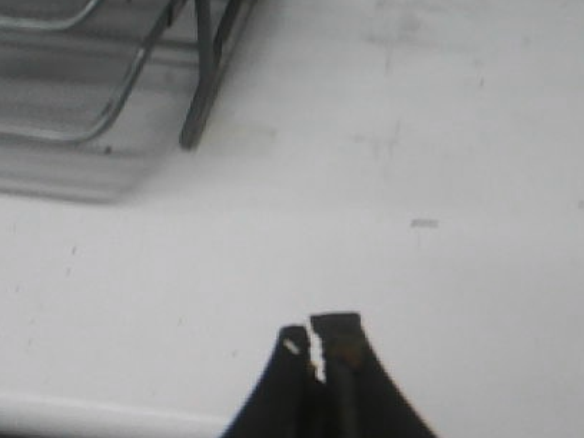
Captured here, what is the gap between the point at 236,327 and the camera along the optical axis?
0.345 meters

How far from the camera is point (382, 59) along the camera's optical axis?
0.518m

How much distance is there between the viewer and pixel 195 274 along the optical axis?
369 millimetres

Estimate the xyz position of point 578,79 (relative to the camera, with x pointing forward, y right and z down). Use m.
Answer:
(0.496, 0.205, -0.099)

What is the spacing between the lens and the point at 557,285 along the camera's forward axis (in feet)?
1.184

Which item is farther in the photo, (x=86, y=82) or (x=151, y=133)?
(x=86, y=82)

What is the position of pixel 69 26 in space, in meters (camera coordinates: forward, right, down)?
(0.347, -0.109, -0.095)

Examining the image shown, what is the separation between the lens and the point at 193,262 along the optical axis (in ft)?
1.230

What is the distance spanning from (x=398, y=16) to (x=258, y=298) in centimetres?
30.6

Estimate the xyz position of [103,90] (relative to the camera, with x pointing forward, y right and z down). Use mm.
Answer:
(487, -130, -88)

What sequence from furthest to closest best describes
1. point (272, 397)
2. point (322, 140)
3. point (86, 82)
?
point (86, 82) → point (322, 140) → point (272, 397)

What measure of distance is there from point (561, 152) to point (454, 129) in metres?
0.068

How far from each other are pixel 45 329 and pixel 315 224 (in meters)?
0.149

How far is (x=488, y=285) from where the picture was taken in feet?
1.184

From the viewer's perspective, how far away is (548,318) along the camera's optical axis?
1.136 feet

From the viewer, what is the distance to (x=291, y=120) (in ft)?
1.524

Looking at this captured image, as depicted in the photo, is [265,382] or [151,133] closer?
[265,382]

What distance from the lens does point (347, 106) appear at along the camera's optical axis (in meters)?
0.476

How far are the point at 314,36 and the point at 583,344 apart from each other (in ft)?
1.027

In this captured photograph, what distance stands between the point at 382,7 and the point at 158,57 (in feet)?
0.621

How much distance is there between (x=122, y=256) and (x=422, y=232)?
0.163m

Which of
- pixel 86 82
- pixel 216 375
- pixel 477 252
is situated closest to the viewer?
pixel 216 375

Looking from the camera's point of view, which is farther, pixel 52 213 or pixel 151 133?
pixel 151 133
